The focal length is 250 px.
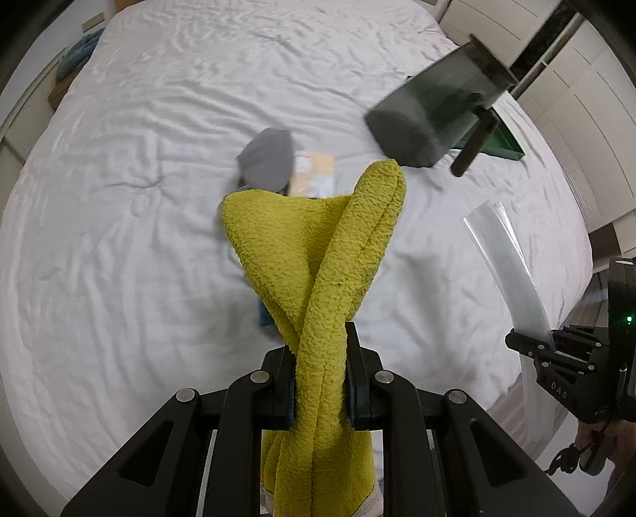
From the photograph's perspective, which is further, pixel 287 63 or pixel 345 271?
pixel 287 63

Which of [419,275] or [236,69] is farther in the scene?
[236,69]

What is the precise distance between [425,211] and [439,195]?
45 mm

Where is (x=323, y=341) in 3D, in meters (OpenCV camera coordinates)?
(0.002, 0.025, 0.083)

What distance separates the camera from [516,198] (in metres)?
0.356

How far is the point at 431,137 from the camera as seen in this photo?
0.273m

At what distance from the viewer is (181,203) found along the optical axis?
0.235 m

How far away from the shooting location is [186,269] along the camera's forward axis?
218mm

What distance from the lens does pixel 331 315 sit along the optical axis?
3.41 inches

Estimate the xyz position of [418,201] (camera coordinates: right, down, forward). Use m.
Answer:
(0.133, -0.087, 0.292)

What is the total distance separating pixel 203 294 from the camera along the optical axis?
8.51 inches

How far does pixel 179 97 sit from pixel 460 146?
0.496 metres

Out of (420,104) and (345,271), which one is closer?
(345,271)

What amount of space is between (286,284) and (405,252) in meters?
0.207

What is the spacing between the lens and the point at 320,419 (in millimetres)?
72

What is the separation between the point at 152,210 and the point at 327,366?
10.23 inches

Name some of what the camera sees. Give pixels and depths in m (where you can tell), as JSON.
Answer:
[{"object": "white bed", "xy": [139, 218], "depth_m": 0.220}, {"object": "bag", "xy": [504, 263], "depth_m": 0.169}, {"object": "yellow fuzzy sock", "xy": [318, 254]}]

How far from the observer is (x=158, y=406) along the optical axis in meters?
0.175
